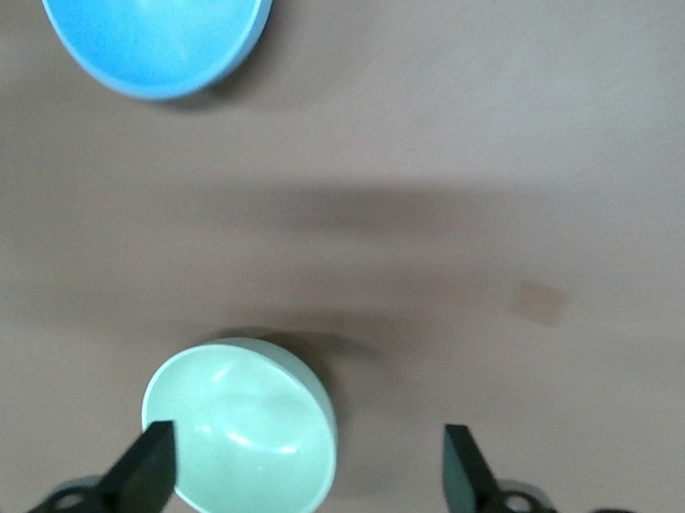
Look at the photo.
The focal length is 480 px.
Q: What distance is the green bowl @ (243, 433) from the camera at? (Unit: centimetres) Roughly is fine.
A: about 35cm
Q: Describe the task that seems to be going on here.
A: A gripper seems to be moving in to pick up or handle one of the bowls.
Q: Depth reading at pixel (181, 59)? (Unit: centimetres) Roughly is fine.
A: about 30cm
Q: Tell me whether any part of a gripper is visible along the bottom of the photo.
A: Yes, two dark gripper fingers are visible along the bottom.
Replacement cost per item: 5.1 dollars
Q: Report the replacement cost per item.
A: The replacement cost per item is 5.1 dollars.
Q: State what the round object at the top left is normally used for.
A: It is a bowl, normally used for holding or serving food.
